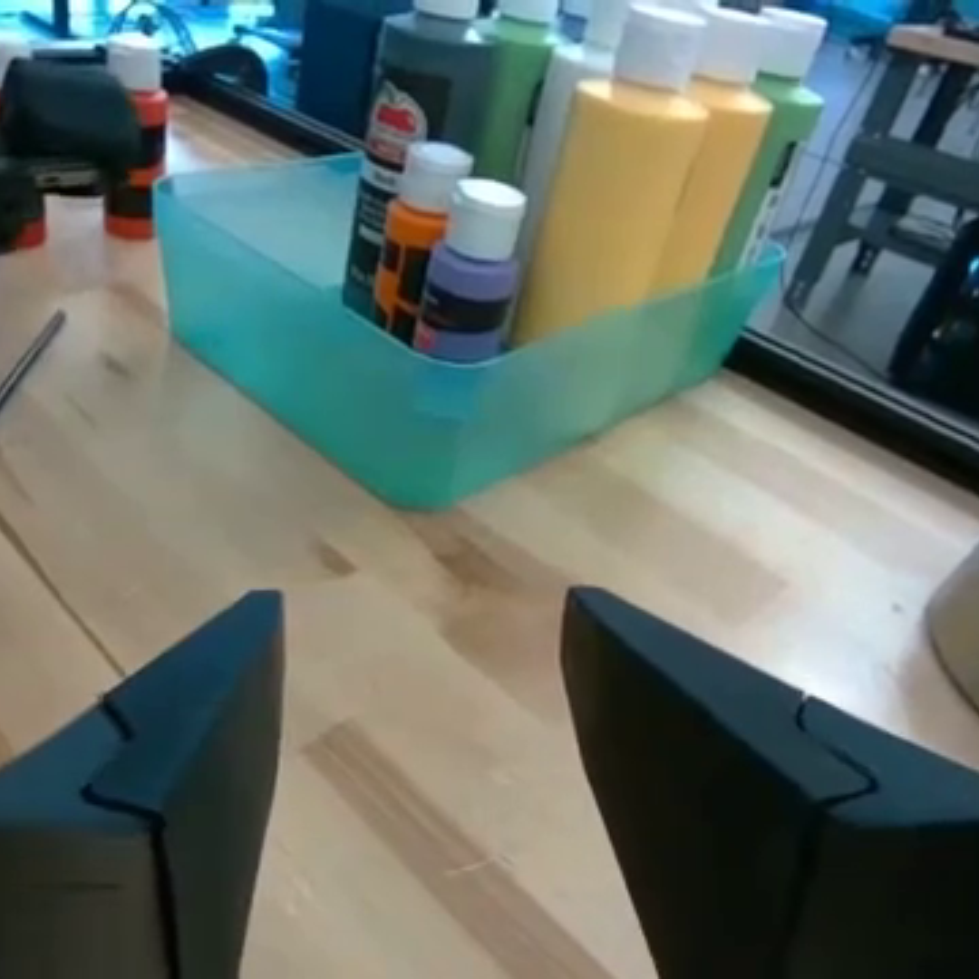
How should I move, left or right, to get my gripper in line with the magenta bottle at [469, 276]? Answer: Right
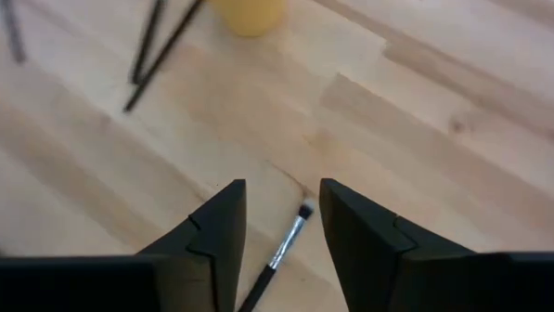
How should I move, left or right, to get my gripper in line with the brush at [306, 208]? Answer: Right
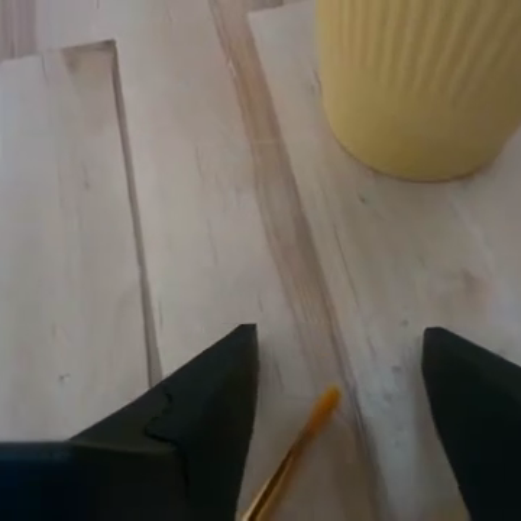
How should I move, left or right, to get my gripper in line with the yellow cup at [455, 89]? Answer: Right
